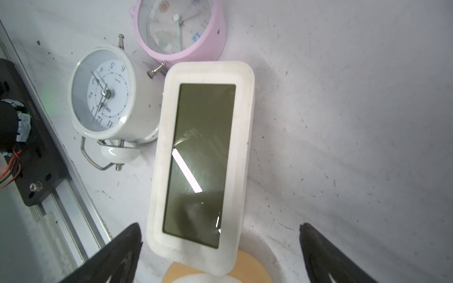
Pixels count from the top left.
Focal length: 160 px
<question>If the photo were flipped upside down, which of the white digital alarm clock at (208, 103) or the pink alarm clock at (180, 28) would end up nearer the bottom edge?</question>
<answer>the pink alarm clock</answer>
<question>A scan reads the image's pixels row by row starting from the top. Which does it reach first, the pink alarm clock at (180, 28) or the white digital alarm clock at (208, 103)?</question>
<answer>the pink alarm clock</answer>
